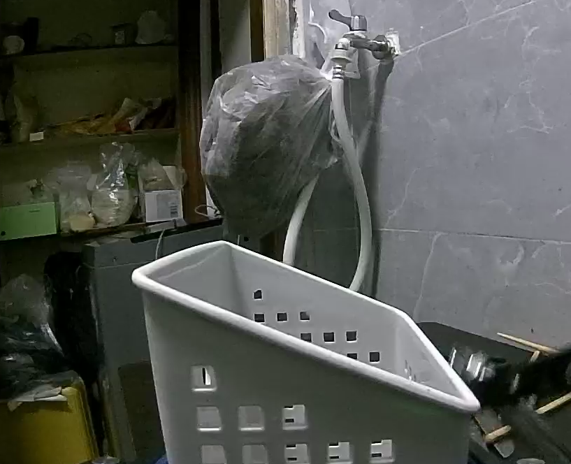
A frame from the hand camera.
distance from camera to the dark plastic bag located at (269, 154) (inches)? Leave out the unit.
31.2
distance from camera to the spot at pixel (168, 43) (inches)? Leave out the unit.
81.2
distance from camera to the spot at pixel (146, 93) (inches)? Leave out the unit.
82.4
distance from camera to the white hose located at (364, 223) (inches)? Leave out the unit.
35.8
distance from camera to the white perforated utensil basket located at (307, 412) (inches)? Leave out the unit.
4.0
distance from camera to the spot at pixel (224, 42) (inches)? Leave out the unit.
73.5
